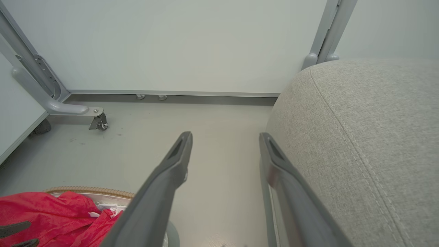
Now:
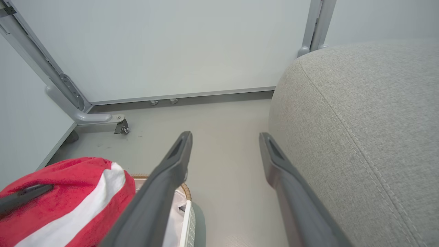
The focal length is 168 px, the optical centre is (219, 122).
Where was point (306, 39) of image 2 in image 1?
[314, 47]
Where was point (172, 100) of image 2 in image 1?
[160, 96]
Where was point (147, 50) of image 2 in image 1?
[135, 38]
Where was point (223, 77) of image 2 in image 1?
[219, 77]
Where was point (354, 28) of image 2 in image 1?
[368, 40]
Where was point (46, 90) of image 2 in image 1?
[13, 73]
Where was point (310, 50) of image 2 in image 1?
[318, 58]
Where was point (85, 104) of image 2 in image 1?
[62, 91]
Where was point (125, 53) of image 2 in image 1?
[108, 38]
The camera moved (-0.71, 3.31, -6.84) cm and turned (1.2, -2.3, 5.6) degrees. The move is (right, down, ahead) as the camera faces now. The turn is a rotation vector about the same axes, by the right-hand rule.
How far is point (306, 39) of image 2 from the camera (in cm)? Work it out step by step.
Same point in image 1: (314, 47)
Lens distortion: small
Without the rotation = (314, 47) rotated by (-1.2, 2.3, -5.6) degrees = (314, 40)
Shift in x = 314 - 306 = 8 px, too small to triangulate
Depth ≈ 57.5 cm
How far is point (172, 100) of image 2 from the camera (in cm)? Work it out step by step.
Same point in image 1: (160, 96)
Lens distortion: small
Without the rotation = (160, 96) rotated by (-1.2, 2.3, -5.6) degrees = (166, 105)
Shift in x = 166 - 172 = -6 px, too small to triangulate
Depth ≈ 81.8 cm
